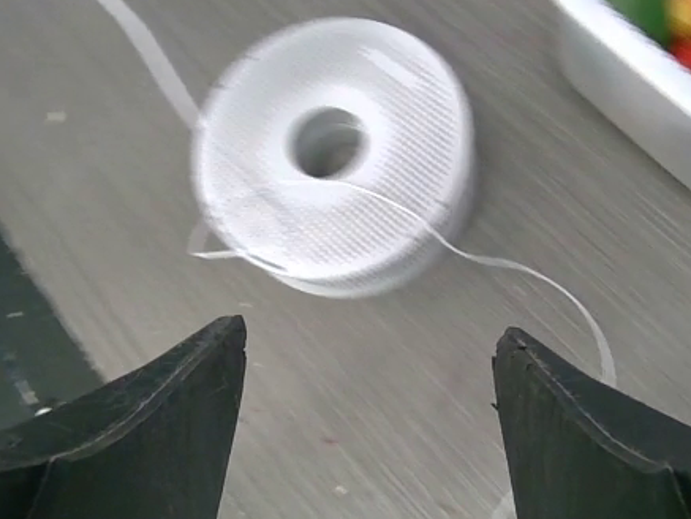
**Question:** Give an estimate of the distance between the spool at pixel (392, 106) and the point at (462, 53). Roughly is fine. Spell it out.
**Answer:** Eleven centimetres.

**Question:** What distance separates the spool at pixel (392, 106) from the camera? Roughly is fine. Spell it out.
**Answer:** Forty-three centimetres.

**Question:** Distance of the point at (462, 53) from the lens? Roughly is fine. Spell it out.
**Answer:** Fifty-one centimetres.

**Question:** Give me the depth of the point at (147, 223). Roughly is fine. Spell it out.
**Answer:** Fifty-four centimetres.

